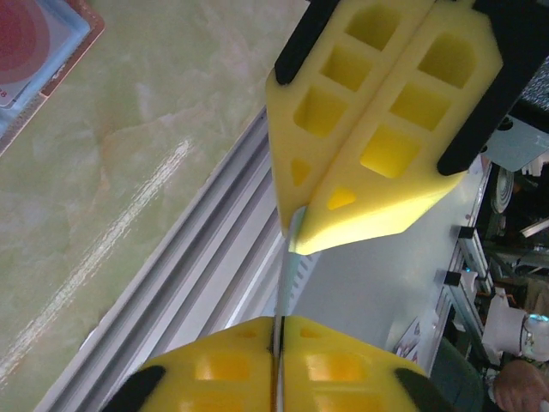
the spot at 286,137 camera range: 8.0 cm
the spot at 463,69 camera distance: 7.4 cm
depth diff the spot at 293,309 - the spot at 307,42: 27.0 cm
